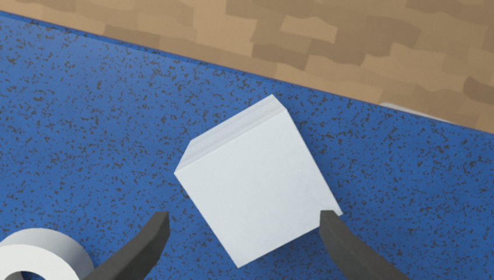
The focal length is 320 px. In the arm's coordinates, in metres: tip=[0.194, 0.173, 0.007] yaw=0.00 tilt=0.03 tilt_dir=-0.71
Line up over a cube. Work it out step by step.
Cube: at (255, 181)
Going straight down, the gripper lands at: (244, 211)
Gap right in the image ~ 0.005 m
Gap up in the image ~ 0.015 m
Image right, in the arm's axes = (cos(yaw), sin(yaw)) = (cos(0.00), sin(0.00)) = (1.000, 0.000)
Image up, in the arm's axes = (-sin(yaw), cos(yaw)) = (0.000, 1.000)
Move = gap right * image right + gap up * image up = 0.005 * (1.000, 0.000) + 0.015 * (0.000, 1.000) = (0.005, 0.015) m
New position = tip + move = (0.194, 0.173) + (0.005, 0.015) = (0.199, 0.188) m
Length of the move = sqrt(0.005**2 + 0.015**2) = 0.016 m
Lined up to begin with (within 0.02 m)? 0.016 < 0.02, so yes
